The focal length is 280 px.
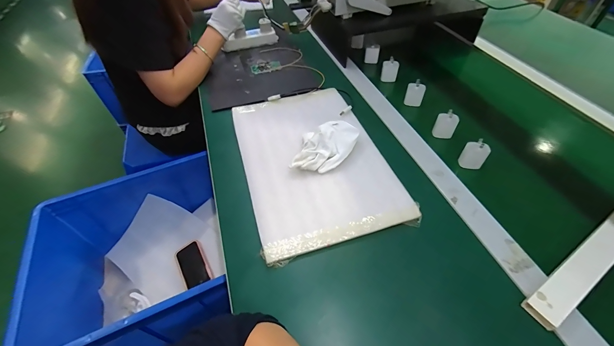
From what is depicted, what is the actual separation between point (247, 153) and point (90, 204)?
533mm

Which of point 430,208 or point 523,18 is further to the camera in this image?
point 523,18

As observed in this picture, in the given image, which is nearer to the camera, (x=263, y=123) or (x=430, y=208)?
(x=430, y=208)

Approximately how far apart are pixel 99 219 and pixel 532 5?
1.67m

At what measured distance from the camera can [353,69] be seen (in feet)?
2.63

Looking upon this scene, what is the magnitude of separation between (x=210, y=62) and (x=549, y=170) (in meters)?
0.89

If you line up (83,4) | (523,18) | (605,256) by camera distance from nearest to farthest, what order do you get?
(605,256) → (83,4) → (523,18)

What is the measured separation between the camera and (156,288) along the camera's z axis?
0.81 metres

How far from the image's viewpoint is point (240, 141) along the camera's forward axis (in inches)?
23.36

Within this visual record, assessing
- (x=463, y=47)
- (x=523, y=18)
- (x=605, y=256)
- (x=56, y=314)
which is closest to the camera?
(x=605, y=256)

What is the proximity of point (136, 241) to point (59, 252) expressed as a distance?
0.18 metres

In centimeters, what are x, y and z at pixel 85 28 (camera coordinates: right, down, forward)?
(-52.9, -34.4, 66.6)

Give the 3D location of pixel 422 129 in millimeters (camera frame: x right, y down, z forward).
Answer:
(307, -117, 743)

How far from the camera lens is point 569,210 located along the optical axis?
23.84 inches

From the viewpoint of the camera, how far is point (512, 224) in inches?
27.13

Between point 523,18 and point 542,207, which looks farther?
point 523,18

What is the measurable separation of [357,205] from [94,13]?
2.269 feet

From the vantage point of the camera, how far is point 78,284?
812 millimetres

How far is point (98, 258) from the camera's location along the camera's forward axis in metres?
0.85

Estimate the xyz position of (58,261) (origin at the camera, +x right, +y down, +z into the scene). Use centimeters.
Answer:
(-68.4, 24.4, 76.6)

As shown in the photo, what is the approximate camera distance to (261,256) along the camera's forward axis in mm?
438

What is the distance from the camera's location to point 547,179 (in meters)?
0.65

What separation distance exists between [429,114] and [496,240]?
0.39 metres
